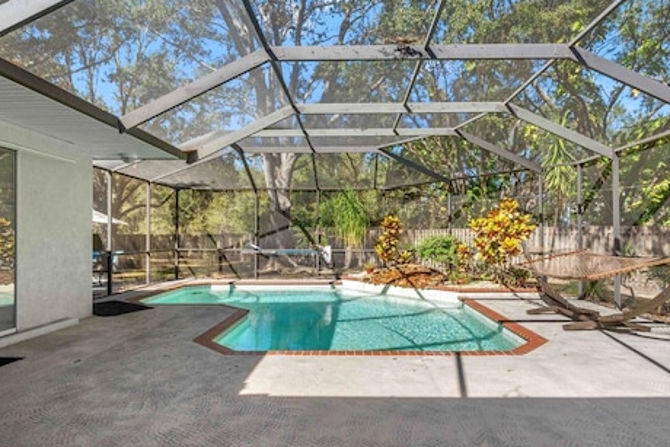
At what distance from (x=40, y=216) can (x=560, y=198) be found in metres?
9.57

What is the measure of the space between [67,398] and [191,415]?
1.09 meters

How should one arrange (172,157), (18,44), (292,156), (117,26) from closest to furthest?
1. (18,44)
2. (117,26)
3. (172,157)
4. (292,156)

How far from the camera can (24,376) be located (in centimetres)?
373

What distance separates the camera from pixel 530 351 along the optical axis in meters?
4.40

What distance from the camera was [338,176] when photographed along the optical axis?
1368cm

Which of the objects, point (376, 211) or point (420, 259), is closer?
point (420, 259)

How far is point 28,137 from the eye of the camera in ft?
17.5

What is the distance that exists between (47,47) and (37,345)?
3.28 meters

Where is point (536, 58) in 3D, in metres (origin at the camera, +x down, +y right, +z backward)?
(-2.09, 2.57, -5.40)

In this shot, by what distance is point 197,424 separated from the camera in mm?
2717

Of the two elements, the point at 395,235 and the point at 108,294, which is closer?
the point at 108,294

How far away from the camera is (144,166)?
32.5 feet

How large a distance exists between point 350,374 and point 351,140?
7711 millimetres

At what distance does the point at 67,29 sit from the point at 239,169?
8.54 metres

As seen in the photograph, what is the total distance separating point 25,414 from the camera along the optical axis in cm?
290

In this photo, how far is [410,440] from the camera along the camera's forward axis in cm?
246

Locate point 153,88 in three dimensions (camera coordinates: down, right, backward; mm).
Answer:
(-2150, -2878, -6920)

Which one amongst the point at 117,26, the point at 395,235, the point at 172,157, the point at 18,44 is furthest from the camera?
the point at 395,235

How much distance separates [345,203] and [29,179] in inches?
319

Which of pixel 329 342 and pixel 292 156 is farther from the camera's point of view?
pixel 292 156

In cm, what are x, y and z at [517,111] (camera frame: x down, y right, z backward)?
(-199, 327, -753)

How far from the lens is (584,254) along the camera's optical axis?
20.5 ft
